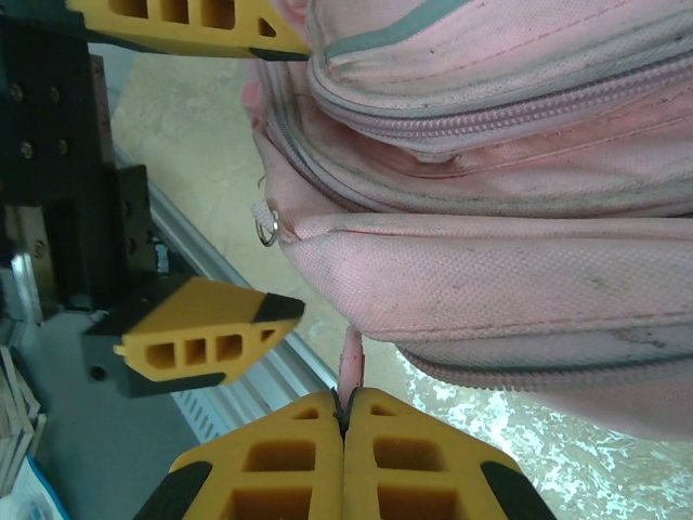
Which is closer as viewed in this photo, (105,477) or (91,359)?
(91,359)

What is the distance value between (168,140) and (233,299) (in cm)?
38.7

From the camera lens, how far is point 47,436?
619mm

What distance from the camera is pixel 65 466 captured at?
57.3 cm

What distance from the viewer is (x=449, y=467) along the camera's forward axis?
62mm

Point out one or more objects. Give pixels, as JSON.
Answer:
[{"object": "thin pink strap", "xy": [352, 368]}]

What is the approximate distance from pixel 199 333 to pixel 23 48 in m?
0.100

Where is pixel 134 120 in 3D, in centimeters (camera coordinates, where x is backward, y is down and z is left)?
(-55.0, -17.7, 27.2)

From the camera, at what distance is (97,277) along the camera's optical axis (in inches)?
6.37

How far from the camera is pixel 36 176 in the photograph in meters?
0.129

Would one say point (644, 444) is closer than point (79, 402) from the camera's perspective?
Yes

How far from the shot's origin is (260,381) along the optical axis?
36.2 centimetres

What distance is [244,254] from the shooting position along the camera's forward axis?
39.0 cm

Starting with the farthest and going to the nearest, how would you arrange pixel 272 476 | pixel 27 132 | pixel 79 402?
pixel 79 402 → pixel 27 132 → pixel 272 476

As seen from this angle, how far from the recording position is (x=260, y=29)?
0.131m

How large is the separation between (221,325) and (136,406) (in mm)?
402

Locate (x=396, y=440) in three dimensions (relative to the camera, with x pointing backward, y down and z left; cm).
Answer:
(-7.1, 3.0, -0.9)

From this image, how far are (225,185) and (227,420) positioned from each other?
0.721 ft
